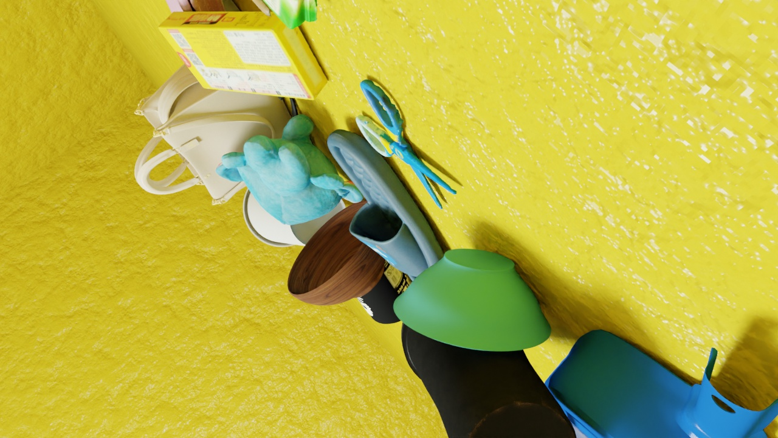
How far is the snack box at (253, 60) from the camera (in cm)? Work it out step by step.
Edge pixels: (168, 42), (316, 59)
Physical size parallel to the image plane ≈ 13.4 cm
Size in pixels = √((316 − 168)² + (59 − 42)²) = 149 px
Focal length ≈ 560 px
Depth = focal length × physical size / size in pixels = 560 × 13.4 / 149 = 50.4 cm
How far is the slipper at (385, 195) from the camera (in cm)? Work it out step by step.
Edge pixels: (328, 135), (420, 274)
Physical size parallel to the image plane ≈ 16.7 cm
Size in pixels = √((420 − 328)² + (274 − 135)²) = 167 px
Depth = focal length × physical size / size in pixels = 560 × 16.7 / 167 = 56.0 cm
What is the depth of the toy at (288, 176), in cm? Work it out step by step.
Edge pixels: (254, 136), (312, 220)
Physical size parallel to the image plane ≈ 11.9 cm
Size in pixels = √((312 − 254)² + (220 − 136)²) = 102 px
Depth = focal length × physical size / size in pixels = 560 × 11.9 / 102 = 65.3 cm
